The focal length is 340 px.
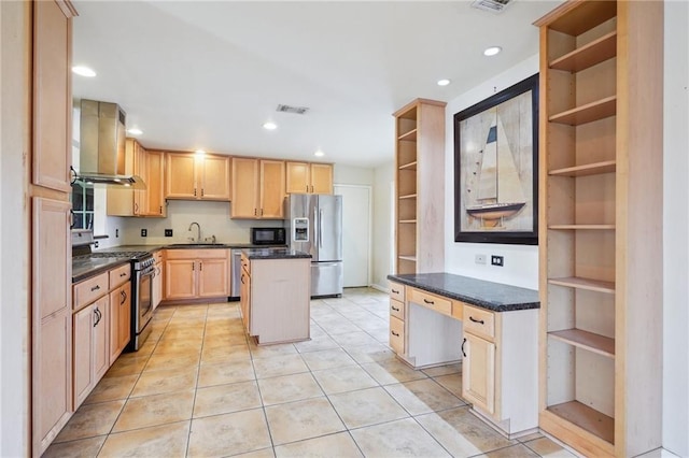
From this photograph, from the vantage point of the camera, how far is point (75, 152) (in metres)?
3.59

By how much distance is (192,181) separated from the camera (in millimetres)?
5539

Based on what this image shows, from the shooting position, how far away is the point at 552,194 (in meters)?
2.04

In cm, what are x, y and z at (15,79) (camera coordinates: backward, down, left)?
(-146, -64, 140)

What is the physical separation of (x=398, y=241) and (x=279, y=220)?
325 cm

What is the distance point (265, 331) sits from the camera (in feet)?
11.6

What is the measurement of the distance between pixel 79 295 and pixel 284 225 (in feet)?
13.3

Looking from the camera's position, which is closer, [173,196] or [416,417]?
[416,417]

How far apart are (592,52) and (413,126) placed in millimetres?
1949

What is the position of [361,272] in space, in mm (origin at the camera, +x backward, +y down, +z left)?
(-6836, 872, -334)

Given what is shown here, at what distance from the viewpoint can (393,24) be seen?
2076mm

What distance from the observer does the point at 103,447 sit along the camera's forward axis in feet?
6.11

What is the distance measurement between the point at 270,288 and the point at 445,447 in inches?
86.9

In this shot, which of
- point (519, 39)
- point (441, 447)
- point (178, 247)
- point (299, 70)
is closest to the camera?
point (441, 447)

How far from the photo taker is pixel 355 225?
22.2 feet

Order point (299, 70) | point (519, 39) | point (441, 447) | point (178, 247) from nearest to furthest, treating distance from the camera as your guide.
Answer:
1. point (441, 447)
2. point (519, 39)
3. point (299, 70)
4. point (178, 247)

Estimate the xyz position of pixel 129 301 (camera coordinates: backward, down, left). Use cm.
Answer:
(-326, 69, 205)

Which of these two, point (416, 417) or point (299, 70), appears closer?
point (416, 417)

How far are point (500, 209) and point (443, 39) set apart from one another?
1299 mm

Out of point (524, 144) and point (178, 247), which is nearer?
point (524, 144)

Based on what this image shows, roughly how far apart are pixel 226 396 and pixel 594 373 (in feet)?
7.78

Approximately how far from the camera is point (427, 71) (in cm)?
270

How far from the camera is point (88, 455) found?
180 centimetres
